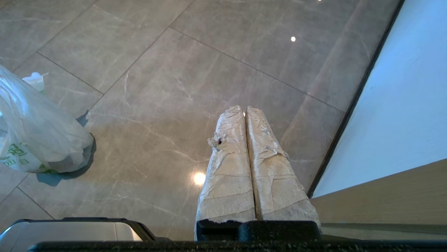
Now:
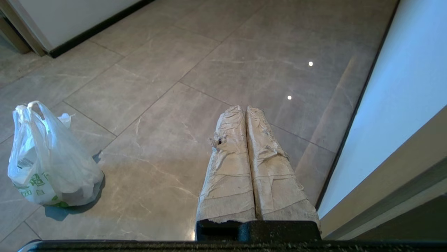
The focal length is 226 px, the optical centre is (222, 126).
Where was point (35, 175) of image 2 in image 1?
[13, 145]
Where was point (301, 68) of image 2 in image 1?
[313, 9]
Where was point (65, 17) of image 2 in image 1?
out of view
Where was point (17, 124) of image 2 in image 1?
out of view
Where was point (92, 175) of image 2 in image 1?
[79, 140]
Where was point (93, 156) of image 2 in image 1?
[79, 119]
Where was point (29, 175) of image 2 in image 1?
[5, 146]
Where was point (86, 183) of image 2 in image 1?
[74, 149]
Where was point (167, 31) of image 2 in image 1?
out of view
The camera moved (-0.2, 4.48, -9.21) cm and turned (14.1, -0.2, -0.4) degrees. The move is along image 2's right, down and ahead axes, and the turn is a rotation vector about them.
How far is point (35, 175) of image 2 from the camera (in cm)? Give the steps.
Match in image 1: (13, 145)
Lens distortion: small
With the camera's turn undone = (13, 145) rotated by (-14.1, 0.2, 0.4) degrees = (3, 202)
Parallax in x = 3 - 35 = -32 px
Pixels from centre = 3 - 222 = -219 px
Depth = (focal length · move right - pixels from centre · move ahead) / parallax = (226 · (-0.2) - (-219) · (-9.21)) / (-32) = (-45.2 - 2016.99) / (-32) = -2062.19 / (-32) = 64.4 cm
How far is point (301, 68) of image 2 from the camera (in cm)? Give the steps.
Match in image 1: (313, 9)
Lens distortion: small
With the camera's turn undone = (313, 9) rotated by (-14.1, 0.2, 0.4) degrees = (306, 73)
Parallax in x = 306 - 301 = 5 px, too small to triangulate
Depth ≈ 119.7 cm
